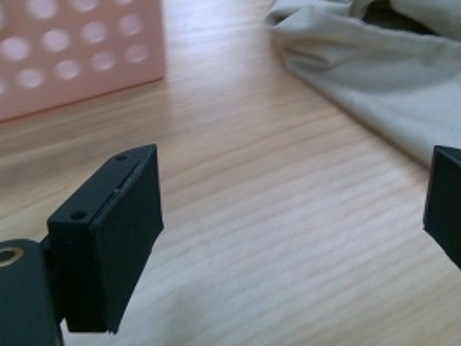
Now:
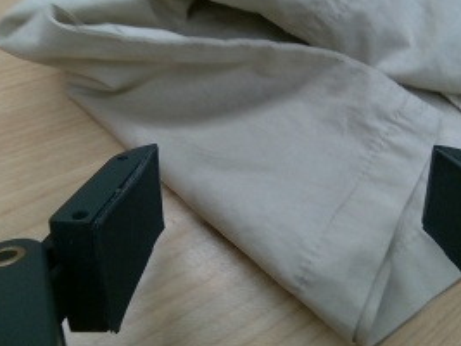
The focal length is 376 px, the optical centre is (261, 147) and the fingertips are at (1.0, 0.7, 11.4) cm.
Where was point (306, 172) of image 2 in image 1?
out of view
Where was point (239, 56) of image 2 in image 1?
[421, 48]
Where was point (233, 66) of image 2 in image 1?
[410, 56]
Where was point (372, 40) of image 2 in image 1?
out of view
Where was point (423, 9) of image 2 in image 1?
out of view
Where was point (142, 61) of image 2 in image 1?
[362, 45]
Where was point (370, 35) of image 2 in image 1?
out of view
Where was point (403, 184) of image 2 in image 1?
out of view
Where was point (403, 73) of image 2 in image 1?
out of view
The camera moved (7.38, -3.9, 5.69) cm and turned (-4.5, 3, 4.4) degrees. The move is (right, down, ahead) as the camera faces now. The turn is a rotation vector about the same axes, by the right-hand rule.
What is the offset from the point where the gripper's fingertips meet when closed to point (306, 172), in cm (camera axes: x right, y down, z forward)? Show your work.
Same point in image 1: out of view, so can't triangulate
Estimated depth ~ 12.9 cm
Right of the camera = (x - centre x) * depth / focal length = (306 - 261) * 12.9 / 376 = 1.5 cm
Down from the camera = (y - centre y) * depth / focal length = (172 - 147) * 12.9 / 376 = 0.9 cm
Offset = (right, down, depth) - fingertips = (1.5, 0.9, 12.9) - (1.0, 0.7, 11.4) = (0.5, 0.2, 1.5) cm
If I closed now, would that point be between the fingertips? maybe
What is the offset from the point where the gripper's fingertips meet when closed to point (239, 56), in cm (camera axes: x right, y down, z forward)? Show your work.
Same point in image 1: (421, 48)
Lens distortion: small
Corrected for the turn = (421, 48) rotated by (4.5, -3, -4.4) degrees = (393, 7)
Disparity in x = 393 - 239 = 154 px
Pixels from centre = 393 - 261 = 132 px
Depth = (focal length * move right - pixels from centre * move ahead) / disparity = (376 * 7.38 - 132 * 5.69) / 154 = (2774.88 - 751.08) / 154 = 2023.8 / 154 = 13.1 cm
Right of the camera = (x - centre x) * depth / focal length = (239 - 261) * 13.1 / 376 = -0.8 cm
Down from the camera = (y - centre y) * depth / focal length = (56 - 147) * 13.1 / 376 = -3.2 cm
Offset = (right, down, depth) - fingertips = (-0.8, -3.2, 13.1) - (1.0, 0.7, 11.4) = (-1.8, -3.9, 1.7) cm
If I closed now, would that point be between the fingertips? no
